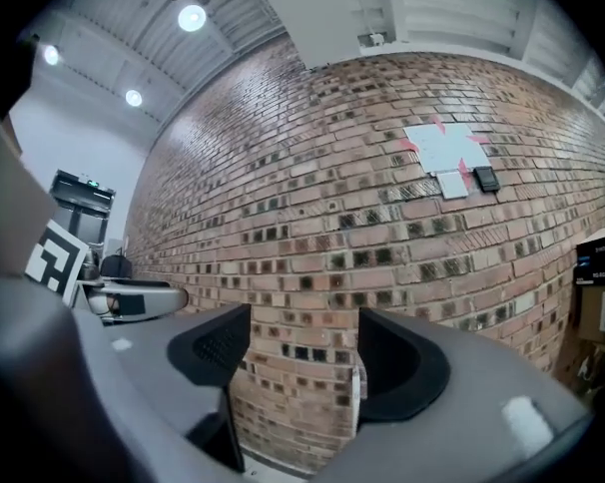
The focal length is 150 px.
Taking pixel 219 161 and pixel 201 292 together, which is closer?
pixel 201 292

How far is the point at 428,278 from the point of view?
341 mm

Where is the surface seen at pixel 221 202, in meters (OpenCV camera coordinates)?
(-0.435, -0.208, 0.734)

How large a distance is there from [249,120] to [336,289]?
3.650ft

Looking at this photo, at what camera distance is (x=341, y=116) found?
528 mm

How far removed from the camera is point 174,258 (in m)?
0.879

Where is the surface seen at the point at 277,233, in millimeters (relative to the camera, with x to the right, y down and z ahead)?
(-95, -31, 556)

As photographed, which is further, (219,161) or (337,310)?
(219,161)

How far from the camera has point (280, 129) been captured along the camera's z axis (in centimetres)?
65.8

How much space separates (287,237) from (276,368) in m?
0.494

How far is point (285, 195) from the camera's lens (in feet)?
1.873

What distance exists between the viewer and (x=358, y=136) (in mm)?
486

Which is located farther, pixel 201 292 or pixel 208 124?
pixel 208 124

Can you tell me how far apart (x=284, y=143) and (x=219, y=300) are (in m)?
0.796

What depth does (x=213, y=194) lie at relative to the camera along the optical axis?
0.784m

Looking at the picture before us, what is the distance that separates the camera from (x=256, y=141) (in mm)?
716

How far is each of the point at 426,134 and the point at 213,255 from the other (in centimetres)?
105.7

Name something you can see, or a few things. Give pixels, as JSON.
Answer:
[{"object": "paper", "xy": [443, 150]}, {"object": "broom", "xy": [356, 401]}]
